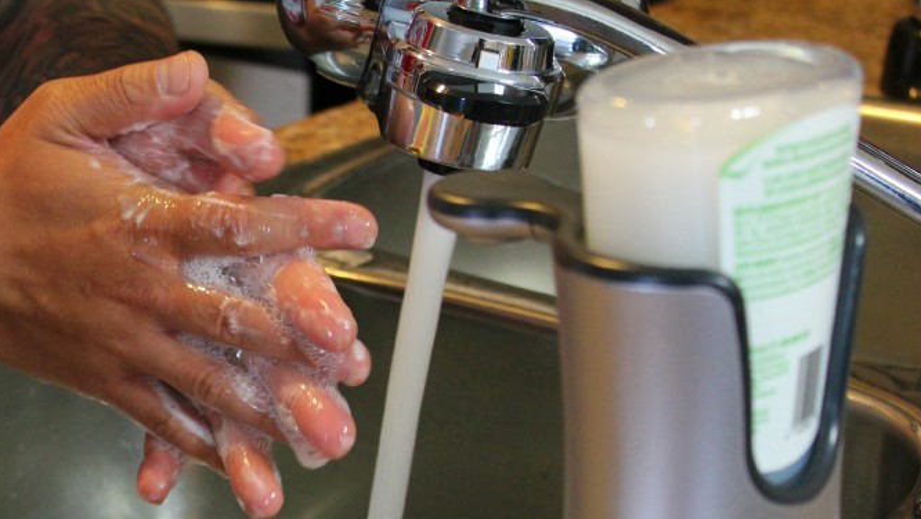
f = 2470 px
- How long is the green and white product label located at [787, 270] physically in cm? Number only.
= 9.5
- Depth reading at the green and white product label located at [787, 270] in cm? Number only.
= 67.4
